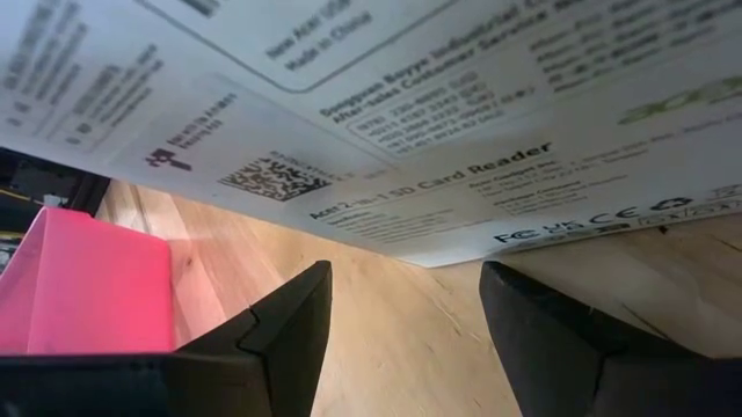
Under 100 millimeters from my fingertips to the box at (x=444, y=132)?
Yes.
